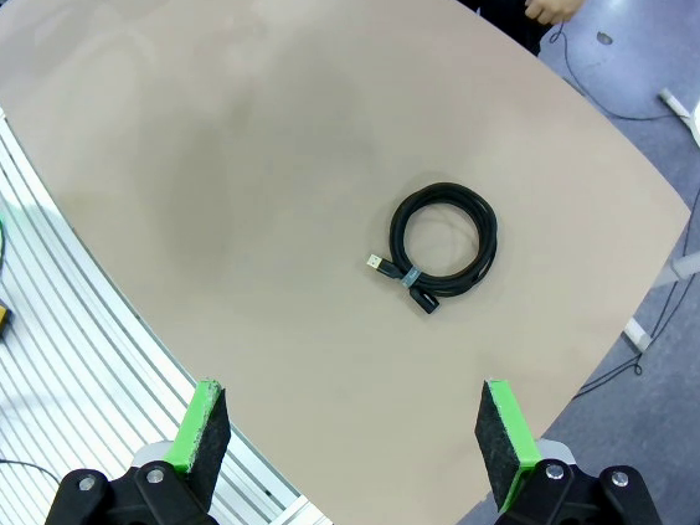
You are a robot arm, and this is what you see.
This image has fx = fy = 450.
[request] Give the depth of pixel column 171, row 189 relative to the camera.
[reply] 50.8 cm.
[request] How far into the scene is pixel column 665, row 271, counting from the camera?
[reply] 98.0 cm.
[request] In this photo, does pixel column 498, row 252 lie less than 30 cm from the point the shot was taken from? Yes or no?
[reply] No.
